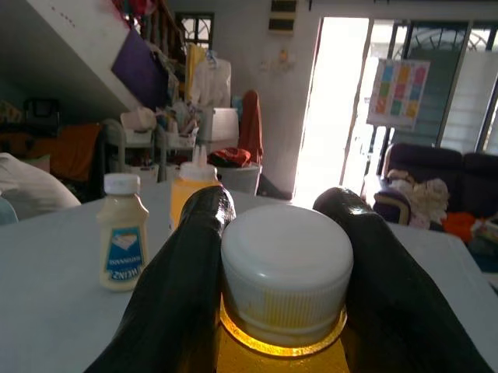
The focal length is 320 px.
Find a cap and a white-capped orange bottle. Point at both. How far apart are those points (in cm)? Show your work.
Cap: pixel (288, 254), depth ~ 6.3 cm
White-capped orange bottle: pixel (198, 175), depth ~ 32.9 cm
Difference in the image plane ~ 6.5 cm
Depth difference = 32.9 - 6.3 = 26.6 cm
Straight-line distance = sqrt(difference in the image plane**2 + depth difference**2) = sqrt(6.5**2 + 26.6**2) = 27.4 cm
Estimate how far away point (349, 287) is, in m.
0.07
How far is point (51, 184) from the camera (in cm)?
117.1
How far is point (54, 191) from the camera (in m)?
1.17
